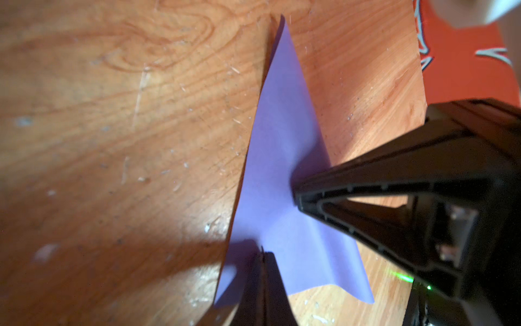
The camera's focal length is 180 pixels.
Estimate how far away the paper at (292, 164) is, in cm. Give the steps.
Real size ≈ 14.8 cm
Opposite edges: (291, 38), (294, 293)
Apparent size = sqrt((294 - 291)^2 + (293 - 38)^2) = 255 px
Depth = focal length * real size / apparent size = 180 * 14.8 / 255 = 10.4 cm
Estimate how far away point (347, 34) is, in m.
0.16
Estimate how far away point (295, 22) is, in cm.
11.7
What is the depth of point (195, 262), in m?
0.08
